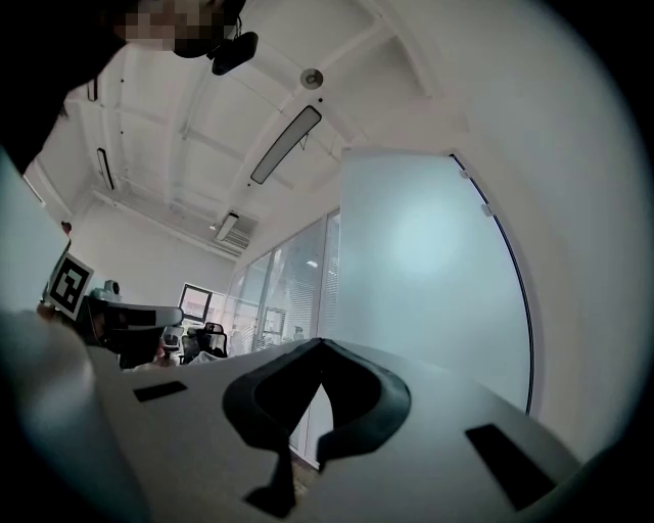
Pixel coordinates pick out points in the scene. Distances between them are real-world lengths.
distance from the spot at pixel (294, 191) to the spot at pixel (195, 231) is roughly 305.0 cm
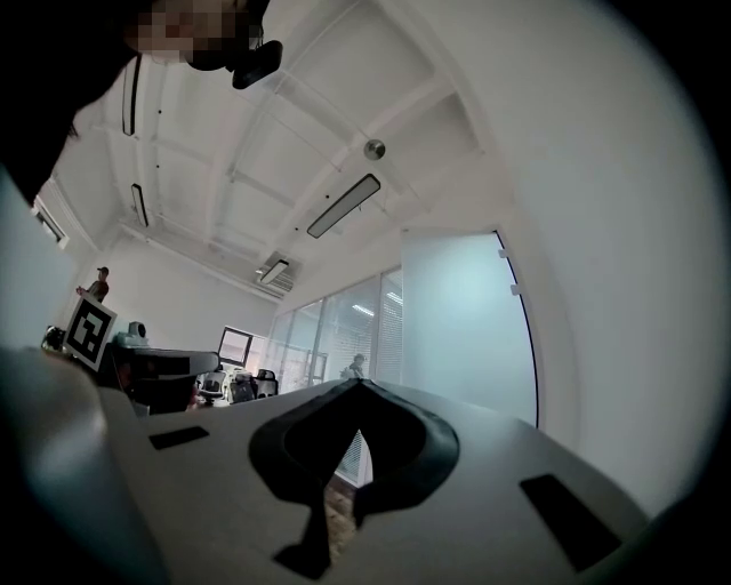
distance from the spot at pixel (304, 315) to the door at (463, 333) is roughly 285.9 cm
